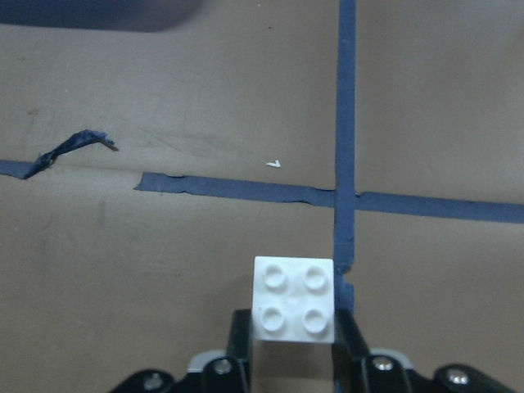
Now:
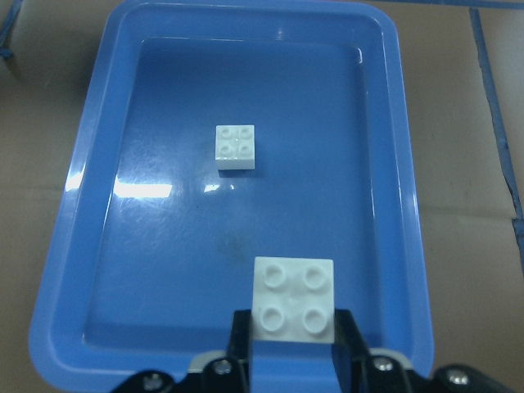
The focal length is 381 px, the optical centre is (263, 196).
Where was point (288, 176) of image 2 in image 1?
out of view
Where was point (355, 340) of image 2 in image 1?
on the gripper
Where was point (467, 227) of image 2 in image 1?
out of view
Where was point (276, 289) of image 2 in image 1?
moved
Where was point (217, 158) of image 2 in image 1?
out of view
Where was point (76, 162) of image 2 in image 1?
out of view
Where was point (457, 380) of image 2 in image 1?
on the gripper
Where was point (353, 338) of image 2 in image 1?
on the gripper
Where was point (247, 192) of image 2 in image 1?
out of view
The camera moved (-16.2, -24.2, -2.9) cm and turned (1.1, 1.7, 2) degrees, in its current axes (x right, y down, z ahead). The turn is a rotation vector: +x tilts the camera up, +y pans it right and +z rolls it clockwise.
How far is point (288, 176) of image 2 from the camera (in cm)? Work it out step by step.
Match in image 1: out of view, so can't triangulate
Depth: about 32.2 cm
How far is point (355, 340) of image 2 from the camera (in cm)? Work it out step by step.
Match in image 1: it moves with the camera, so can't triangulate
Depth: about 13.0 cm
